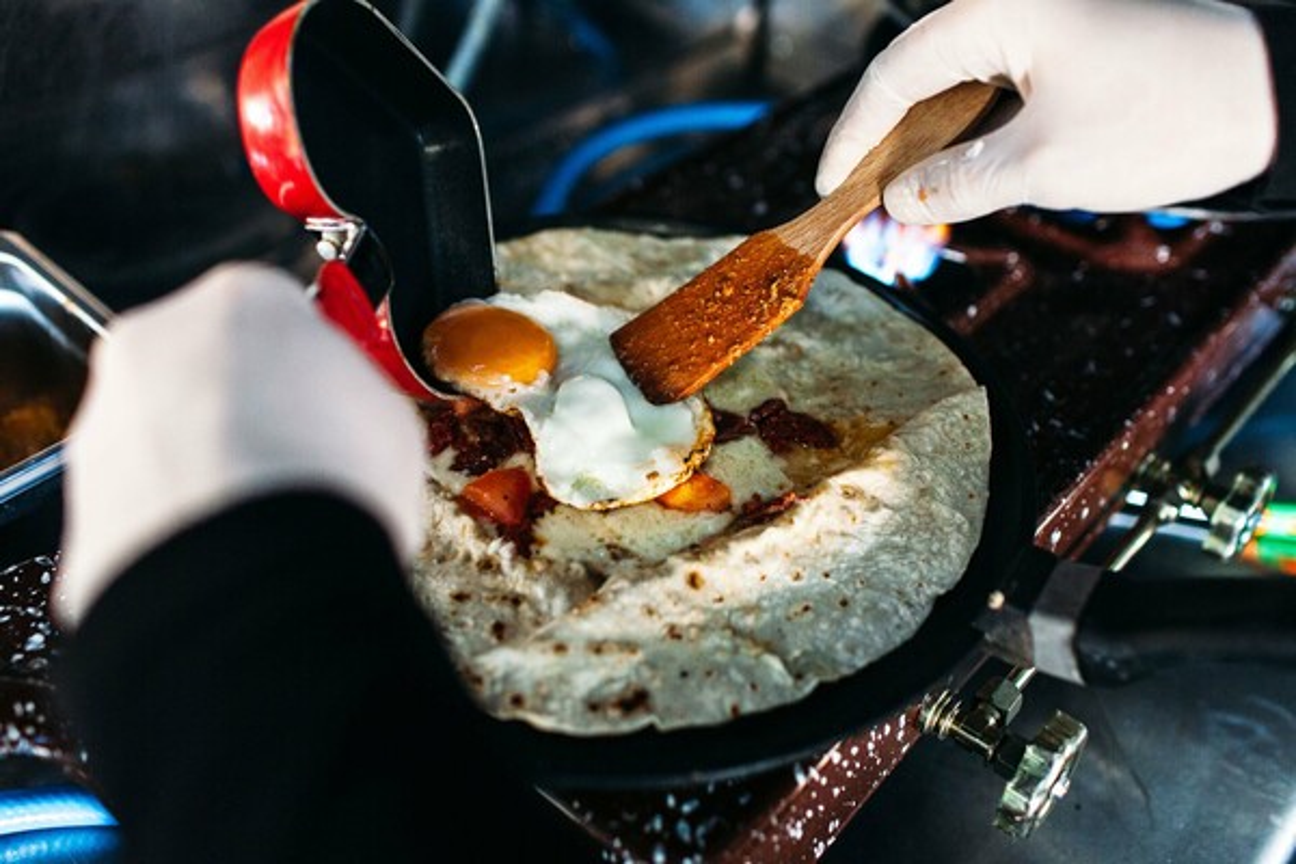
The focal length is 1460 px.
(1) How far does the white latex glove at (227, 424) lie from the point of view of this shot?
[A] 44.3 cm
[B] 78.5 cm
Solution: A
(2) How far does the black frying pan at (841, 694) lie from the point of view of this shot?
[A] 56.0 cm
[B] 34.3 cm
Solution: A
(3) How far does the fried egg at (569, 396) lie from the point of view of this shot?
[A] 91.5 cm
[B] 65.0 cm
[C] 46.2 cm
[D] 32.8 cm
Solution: B
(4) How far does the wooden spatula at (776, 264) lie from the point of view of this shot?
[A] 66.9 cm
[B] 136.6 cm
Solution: A
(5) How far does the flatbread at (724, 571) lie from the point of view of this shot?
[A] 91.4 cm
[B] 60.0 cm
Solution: B
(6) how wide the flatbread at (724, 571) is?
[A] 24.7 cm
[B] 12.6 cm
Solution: A
